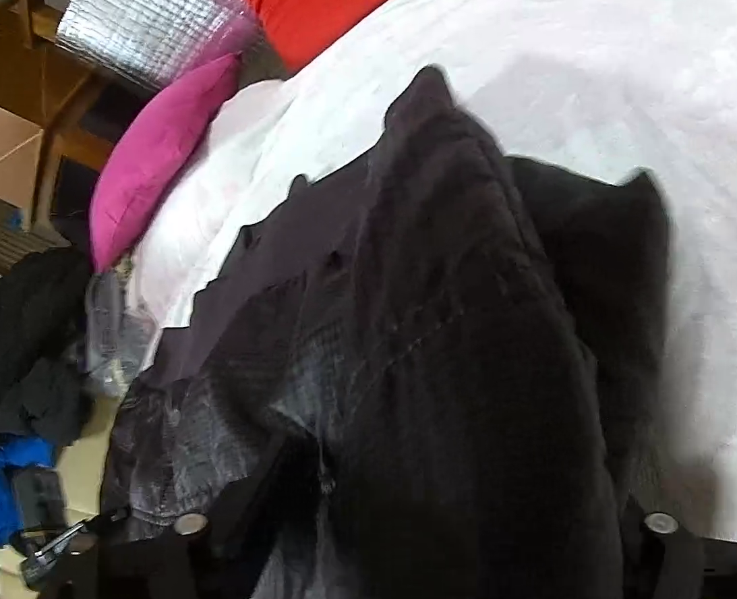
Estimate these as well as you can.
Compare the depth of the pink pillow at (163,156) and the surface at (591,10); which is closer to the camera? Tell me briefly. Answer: The surface at (591,10).
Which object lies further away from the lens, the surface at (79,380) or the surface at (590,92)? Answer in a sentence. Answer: The surface at (79,380) is the more distant one.
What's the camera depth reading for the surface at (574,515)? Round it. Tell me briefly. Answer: Depth: 0.06 meters.
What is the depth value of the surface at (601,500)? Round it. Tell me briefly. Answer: 0.06 meters, roughly.
